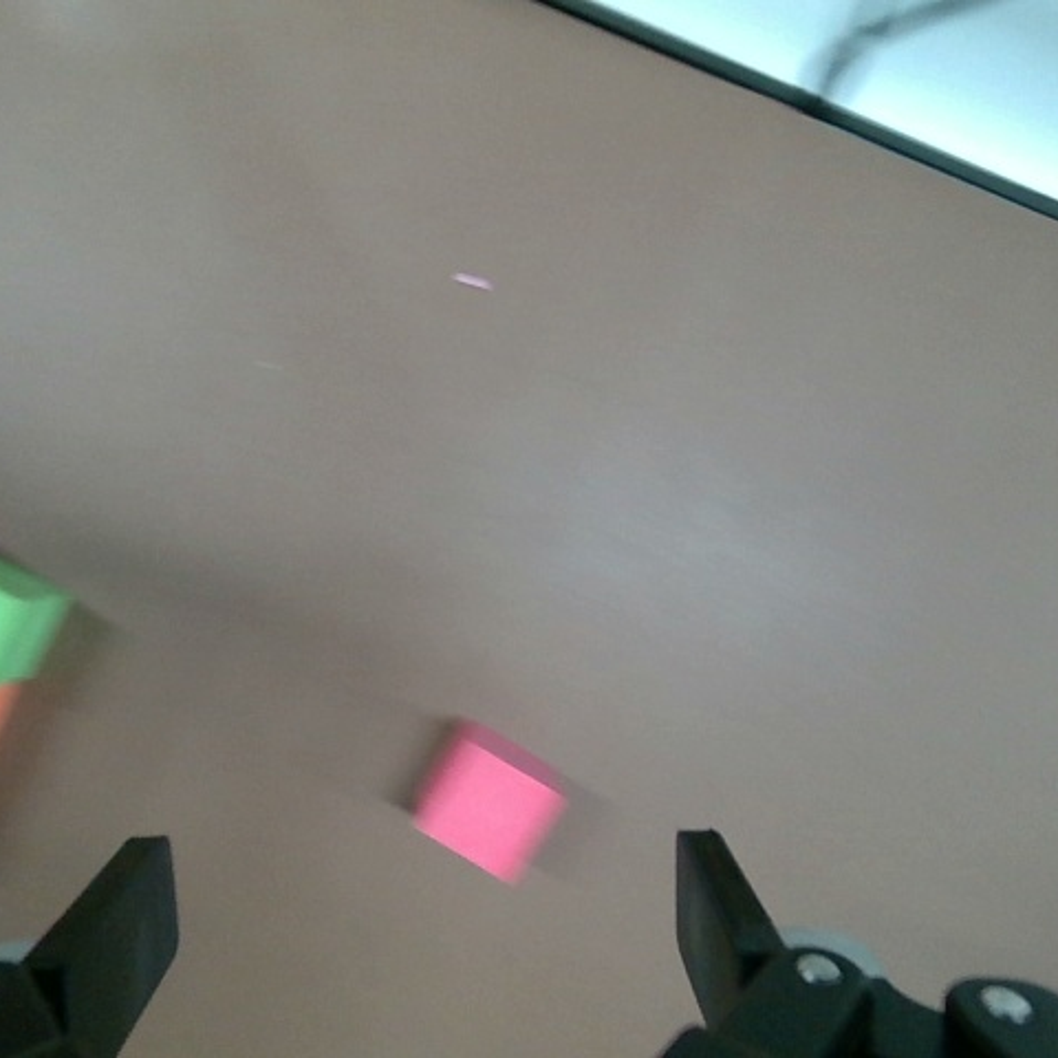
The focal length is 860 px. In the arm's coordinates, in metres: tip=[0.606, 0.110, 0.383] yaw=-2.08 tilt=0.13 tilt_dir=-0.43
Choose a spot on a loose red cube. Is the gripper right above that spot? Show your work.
Loose red cube: pixel (490, 801)
Going straight down, the gripper lands at: (467, 631)
Offset right in the picture ≈ 0.013 m
Offset up in the picture ≈ -0.091 m
Picture right, in the arm's axes = (cos(yaw), sin(yaw)) = (cos(-2.08), sin(-2.08)) = (-0.487, -0.873)
Picture up, in the arm's axes = (-sin(yaw), cos(yaw)) = (0.873, -0.487)
Move = offset right × picture right + offset up × picture up = 0.013 × (-0.487, -0.873) + (-0.091) × (0.873, -0.487) = (-0.086, 0.033) m
New position = tip + move = (0.606, 0.110) + (-0.086, 0.033) = (0.520, 0.143) m
Length of the move = √((-0.086)² + 0.033²) = 0.092 m
Lined up (within 0.02 m)? 0.092 ≥ 0.02, so no
